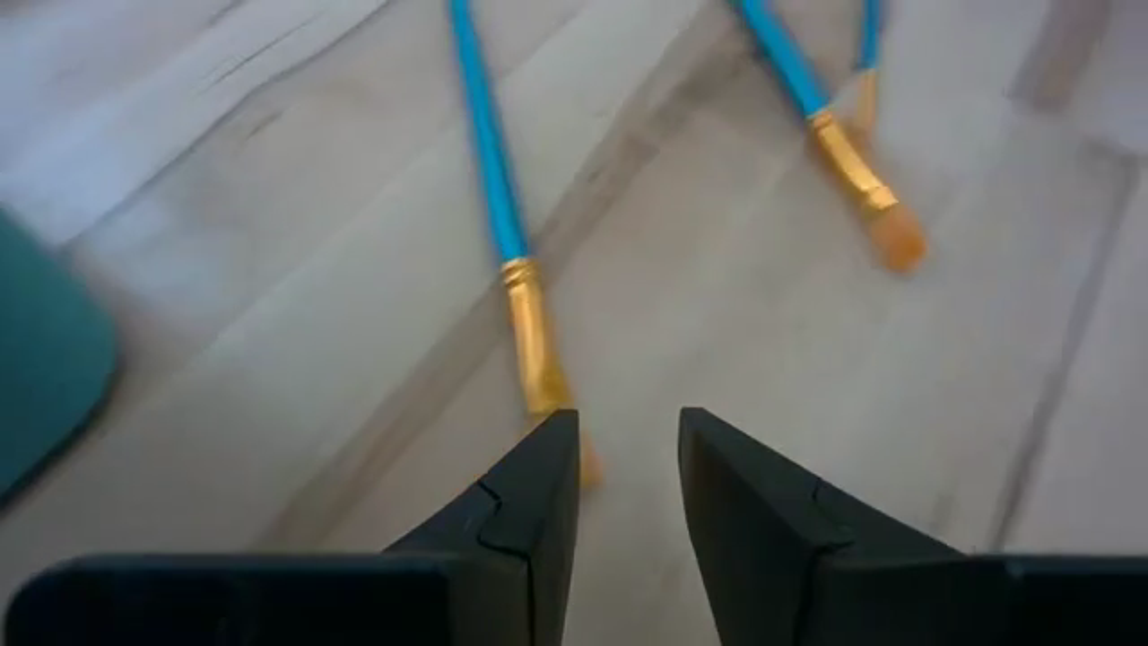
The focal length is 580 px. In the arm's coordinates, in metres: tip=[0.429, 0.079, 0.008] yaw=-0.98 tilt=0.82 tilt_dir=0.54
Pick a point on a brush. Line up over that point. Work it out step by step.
Brush: at (547, 397)
Where the gripper would land: (618, 461)
Error right in the picture ~ -0.016 m
Error up in the picture ~ 0.014 m
Picture right, in the arm's axes = (cos(yaw), sin(yaw)) = (cos(-0.98), sin(-0.98)) = (0.557, -0.830)
Picture up, in the arm's axes = (-sin(yaw), cos(yaw)) = (0.830, 0.557)
Move = error right * picture right + error up * picture up = -0.016 * (0.557, -0.830) + 0.014 * (0.830, 0.557) = (0.003, 0.021) m
Target = tip + move = (0.429, 0.079) + (0.003, 0.021) = (0.432, 0.100) m
Distance to move = sqrt(0.003**2 + 0.021**2) = 0.021 m
Lined up before the move (within 0.02 m)? 0.021 >= 0.02, so no
